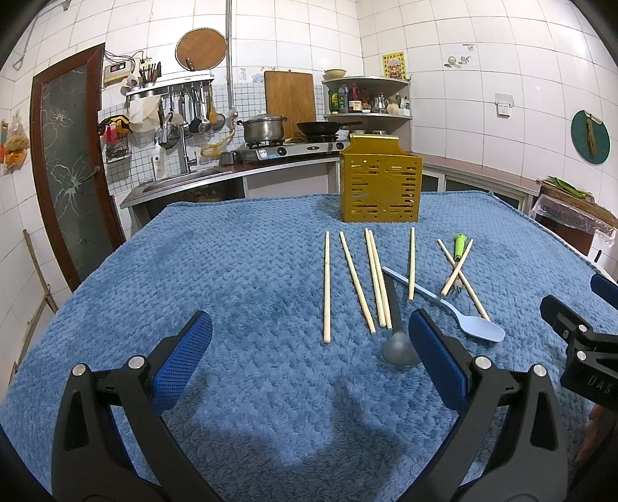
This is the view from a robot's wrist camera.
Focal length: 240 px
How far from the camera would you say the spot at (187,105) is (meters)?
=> Around 1.202 meters.
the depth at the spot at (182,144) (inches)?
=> I'd estimate 47.9 inches.
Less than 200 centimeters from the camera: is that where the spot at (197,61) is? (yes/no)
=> Yes
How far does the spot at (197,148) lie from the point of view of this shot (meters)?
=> Close to 1.362 meters.
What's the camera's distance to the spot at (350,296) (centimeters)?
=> 25.6 centimeters from the camera.
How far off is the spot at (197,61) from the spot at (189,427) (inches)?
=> Just about 71.3 inches.
